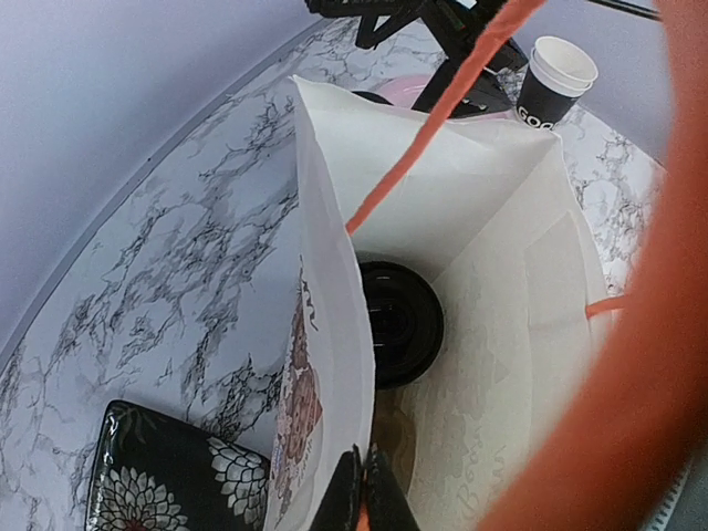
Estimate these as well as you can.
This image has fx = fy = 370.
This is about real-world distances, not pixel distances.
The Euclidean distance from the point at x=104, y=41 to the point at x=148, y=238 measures 246 millimeters.
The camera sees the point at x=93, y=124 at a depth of 352 millimeters.
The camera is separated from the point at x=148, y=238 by 407 millimeters.
